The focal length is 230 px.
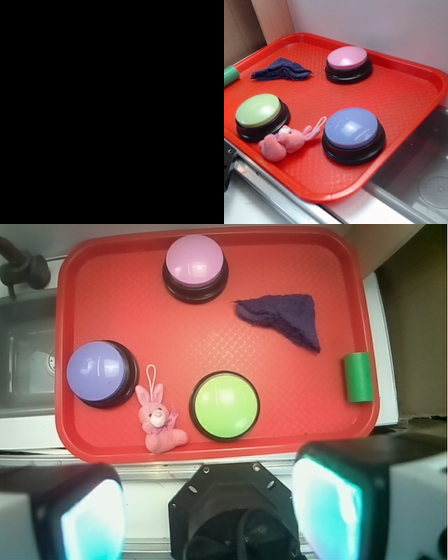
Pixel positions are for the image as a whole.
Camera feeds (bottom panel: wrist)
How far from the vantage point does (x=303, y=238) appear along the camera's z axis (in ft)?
0.990

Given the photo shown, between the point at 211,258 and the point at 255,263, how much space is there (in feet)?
0.217

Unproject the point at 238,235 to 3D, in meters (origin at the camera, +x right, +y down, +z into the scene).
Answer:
(0.035, -0.218, 0.304)

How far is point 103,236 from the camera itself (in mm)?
308

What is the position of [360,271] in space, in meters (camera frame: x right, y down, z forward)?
(0.201, -0.168, 0.295)

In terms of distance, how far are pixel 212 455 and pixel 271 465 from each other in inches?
3.01

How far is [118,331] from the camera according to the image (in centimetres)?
30.7

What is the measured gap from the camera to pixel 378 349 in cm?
31.2

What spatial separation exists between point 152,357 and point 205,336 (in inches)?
2.94

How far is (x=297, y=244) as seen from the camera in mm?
310

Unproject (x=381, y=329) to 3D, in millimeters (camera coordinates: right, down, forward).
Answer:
(242, -95, 315)

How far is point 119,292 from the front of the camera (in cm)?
31.2

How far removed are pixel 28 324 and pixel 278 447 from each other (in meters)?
0.390

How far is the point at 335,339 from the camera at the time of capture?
308 mm

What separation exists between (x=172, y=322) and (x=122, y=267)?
11.2 cm

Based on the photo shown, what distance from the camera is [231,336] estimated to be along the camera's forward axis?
0.309m

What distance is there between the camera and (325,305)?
309 mm

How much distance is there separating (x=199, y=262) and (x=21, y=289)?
10.76 inches
